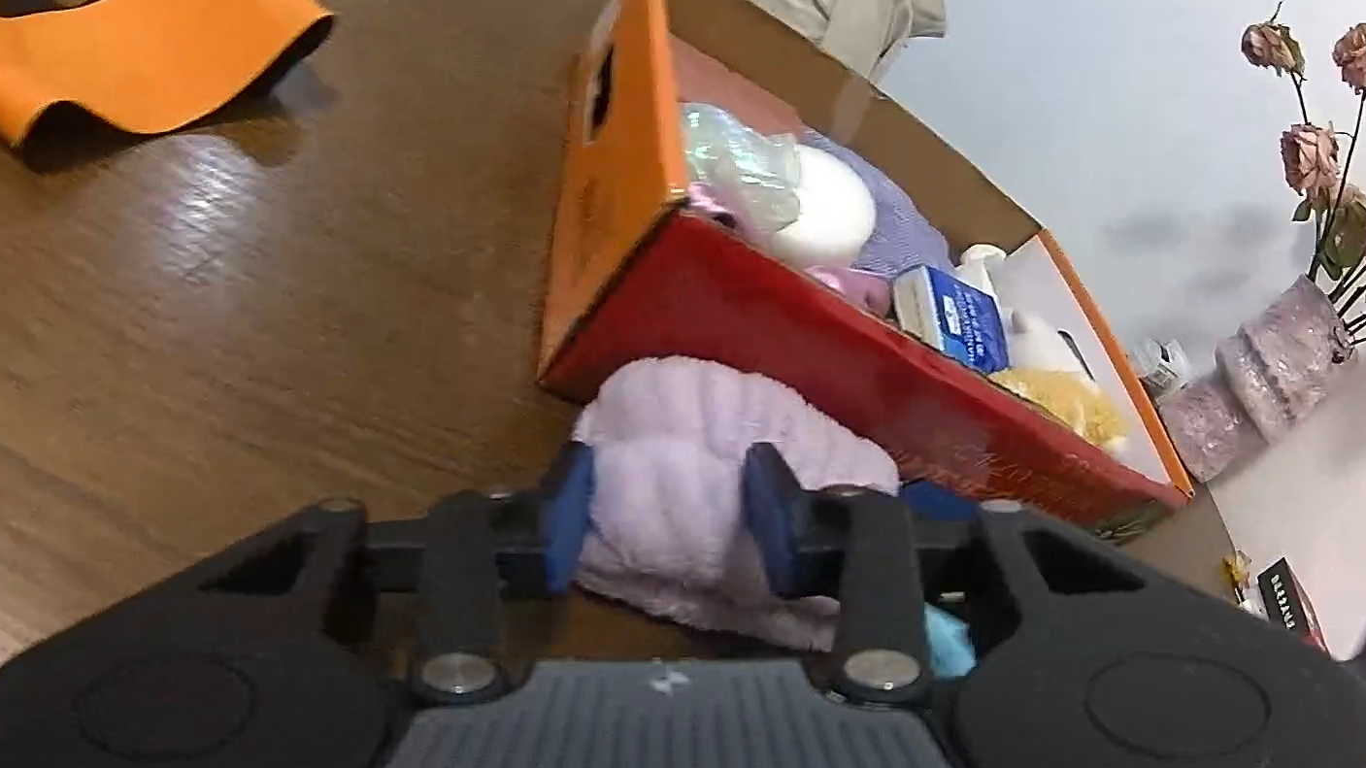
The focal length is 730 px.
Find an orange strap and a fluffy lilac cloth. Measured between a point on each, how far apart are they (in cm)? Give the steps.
Orange strap: at (160, 53), depth: about 16.9 cm
Fluffy lilac cloth: at (673, 425), depth: about 15.5 cm
Difference across the image: about 18.3 cm
Depth difference = 16.9 - 15.5 = 1.4 cm
Distance = sqrt(difference across the image^2 + depth difference^2) = sqrt(18.3^2 + 1.4^2) = 18.4 cm
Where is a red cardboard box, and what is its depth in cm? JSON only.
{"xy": [646, 277], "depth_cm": 16.7}
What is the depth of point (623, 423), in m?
0.158
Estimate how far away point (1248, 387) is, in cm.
57.5
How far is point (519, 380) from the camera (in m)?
0.194
